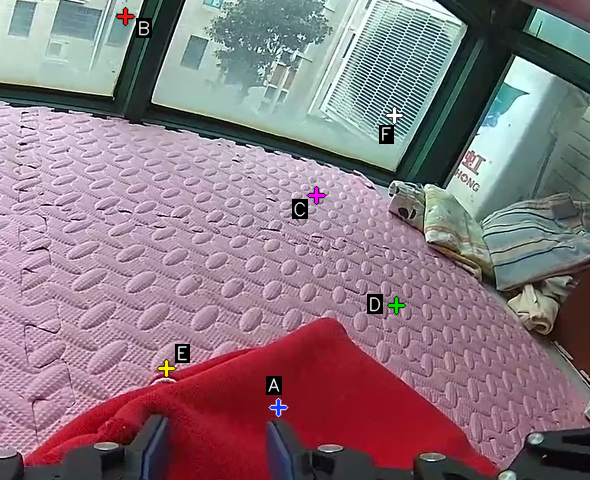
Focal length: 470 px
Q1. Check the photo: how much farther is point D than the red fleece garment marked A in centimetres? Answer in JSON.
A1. {"value_cm": 27.6}

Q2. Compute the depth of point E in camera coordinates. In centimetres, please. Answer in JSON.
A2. {"value_cm": 25.7}

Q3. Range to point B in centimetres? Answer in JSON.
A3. {"value_cm": 59.5}

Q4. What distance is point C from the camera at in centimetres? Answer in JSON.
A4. {"value_cm": 66.4}

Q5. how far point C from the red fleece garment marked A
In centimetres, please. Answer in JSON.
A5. {"value_cm": 49.1}

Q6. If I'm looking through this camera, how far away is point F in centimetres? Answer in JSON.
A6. {"value_cm": 94.1}

